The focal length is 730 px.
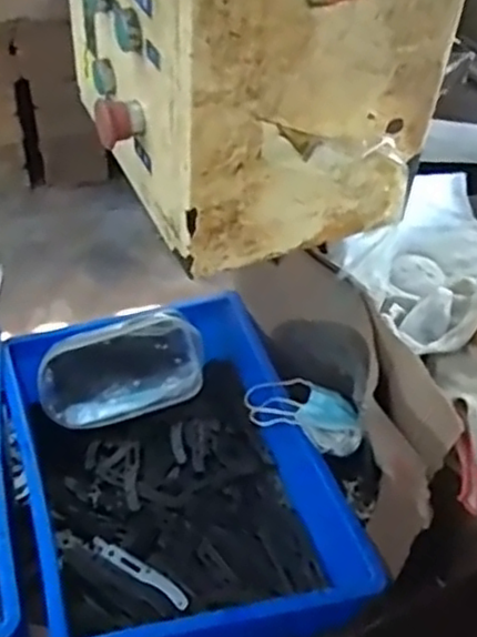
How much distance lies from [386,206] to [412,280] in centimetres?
18.9

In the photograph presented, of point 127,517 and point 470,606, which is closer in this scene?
point 470,606

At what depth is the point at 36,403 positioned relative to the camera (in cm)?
88.6

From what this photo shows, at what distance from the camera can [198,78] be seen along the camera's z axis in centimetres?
44.0

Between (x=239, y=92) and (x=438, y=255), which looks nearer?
(x=239, y=92)

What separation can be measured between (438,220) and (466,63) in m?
2.00

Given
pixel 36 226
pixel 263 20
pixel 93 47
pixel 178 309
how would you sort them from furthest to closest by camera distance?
pixel 36 226 → pixel 178 309 → pixel 93 47 → pixel 263 20

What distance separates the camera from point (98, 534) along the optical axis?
31.17 inches

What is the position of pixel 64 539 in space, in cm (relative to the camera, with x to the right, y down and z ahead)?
(-18.5, 23.6, 78.3)

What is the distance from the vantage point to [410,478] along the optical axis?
0.61m

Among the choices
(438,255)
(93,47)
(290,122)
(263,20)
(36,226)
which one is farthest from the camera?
(36,226)

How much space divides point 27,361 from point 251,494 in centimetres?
30.8

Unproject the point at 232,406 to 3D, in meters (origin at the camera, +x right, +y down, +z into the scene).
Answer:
(-0.008, 0.110, 0.916)

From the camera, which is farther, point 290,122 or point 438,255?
point 438,255

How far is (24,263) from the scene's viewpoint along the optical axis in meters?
1.95

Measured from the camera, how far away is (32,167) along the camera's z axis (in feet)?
7.22

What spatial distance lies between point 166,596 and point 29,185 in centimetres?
174.4

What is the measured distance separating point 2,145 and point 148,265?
0.56m

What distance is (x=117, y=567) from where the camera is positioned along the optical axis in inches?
29.95

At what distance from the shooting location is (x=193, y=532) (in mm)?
805

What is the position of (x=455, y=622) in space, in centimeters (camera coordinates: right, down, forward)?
(19.3, 27.0, 65.9)

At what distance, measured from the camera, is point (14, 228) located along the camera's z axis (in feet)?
6.79

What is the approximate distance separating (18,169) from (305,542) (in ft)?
5.67
